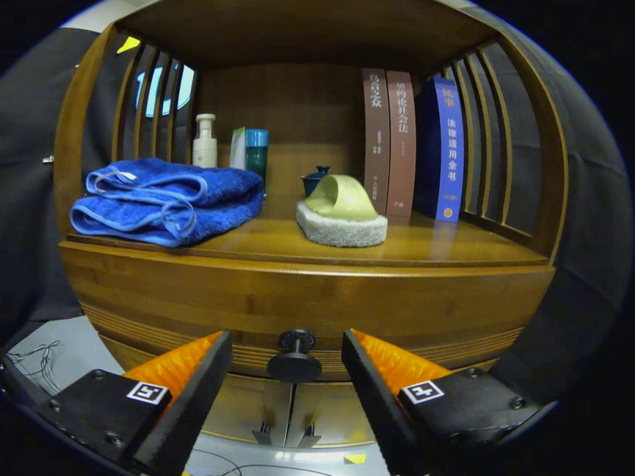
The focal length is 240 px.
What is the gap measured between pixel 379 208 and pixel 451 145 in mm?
161

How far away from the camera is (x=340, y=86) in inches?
16.60

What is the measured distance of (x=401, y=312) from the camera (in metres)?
0.164

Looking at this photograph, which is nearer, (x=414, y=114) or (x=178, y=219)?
(x=178, y=219)

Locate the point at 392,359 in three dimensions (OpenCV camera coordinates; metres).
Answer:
(0.040, 0.069, 0.103)

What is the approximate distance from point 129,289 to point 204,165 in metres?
0.278

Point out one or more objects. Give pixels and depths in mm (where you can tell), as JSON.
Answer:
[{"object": "drawer", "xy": [299, 309], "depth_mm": 161}, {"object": "folded blue towel", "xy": [167, 199]}, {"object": "small pump bottle", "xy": [205, 140], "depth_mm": 348}, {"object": "wooden countertop", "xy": [438, 243], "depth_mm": 213}]

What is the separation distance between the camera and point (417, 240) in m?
0.215

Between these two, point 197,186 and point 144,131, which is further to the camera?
point 144,131

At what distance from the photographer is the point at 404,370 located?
0.091 meters

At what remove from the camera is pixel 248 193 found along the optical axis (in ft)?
0.878

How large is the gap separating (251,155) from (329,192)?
21.0 centimetres

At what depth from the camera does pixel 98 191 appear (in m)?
0.165

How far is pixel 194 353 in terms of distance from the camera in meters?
0.101

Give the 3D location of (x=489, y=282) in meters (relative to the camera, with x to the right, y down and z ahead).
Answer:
(0.141, 0.039, 0.156)

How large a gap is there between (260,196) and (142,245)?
0.579ft

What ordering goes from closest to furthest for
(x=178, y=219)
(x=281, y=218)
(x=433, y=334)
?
(x=178, y=219) < (x=433, y=334) < (x=281, y=218)

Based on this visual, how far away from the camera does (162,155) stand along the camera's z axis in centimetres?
34.2
